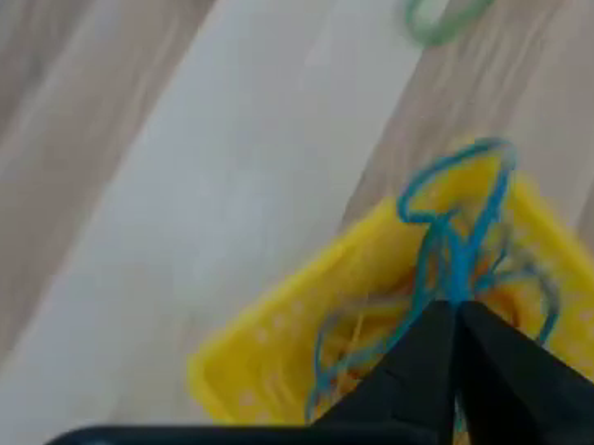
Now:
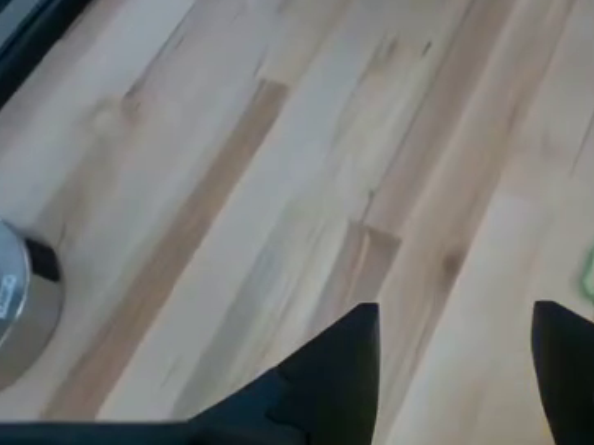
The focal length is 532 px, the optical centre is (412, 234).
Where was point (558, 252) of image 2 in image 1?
out of view
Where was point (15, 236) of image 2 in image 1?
out of view
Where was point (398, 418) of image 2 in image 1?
[111, 187]
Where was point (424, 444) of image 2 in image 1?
[150, 225]
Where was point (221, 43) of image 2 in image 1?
out of view
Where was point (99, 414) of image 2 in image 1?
out of view
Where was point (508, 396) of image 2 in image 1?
[283, 164]
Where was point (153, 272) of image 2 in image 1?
out of view
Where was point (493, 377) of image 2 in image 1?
[263, 135]
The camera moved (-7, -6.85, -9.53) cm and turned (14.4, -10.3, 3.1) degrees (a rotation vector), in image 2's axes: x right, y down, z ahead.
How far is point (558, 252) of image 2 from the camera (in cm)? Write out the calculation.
Same point in image 1: out of view, so can't triangulate
Depth by eye ≈ 34.7 cm
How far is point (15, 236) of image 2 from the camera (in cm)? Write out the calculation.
Same point in image 1: out of view, so can't triangulate
Depth by eye ≈ 34.9 cm
